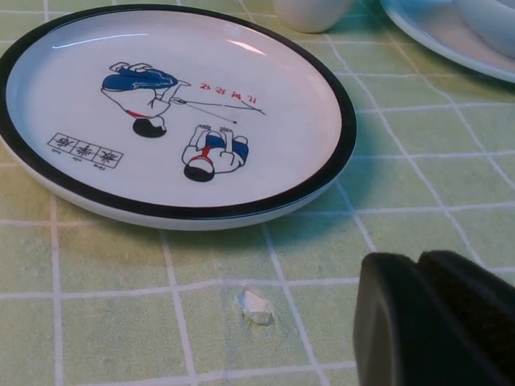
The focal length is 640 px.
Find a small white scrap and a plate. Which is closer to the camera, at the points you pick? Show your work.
Small white scrap: pixel (257, 310), depth ≈ 26.0 cm
Plate: pixel (171, 115), depth ≈ 34.7 cm
Comparison: 26.0 < 34.7
Closer to the camera: small white scrap
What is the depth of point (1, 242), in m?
0.273
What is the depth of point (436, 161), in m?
0.349
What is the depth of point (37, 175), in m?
0.279
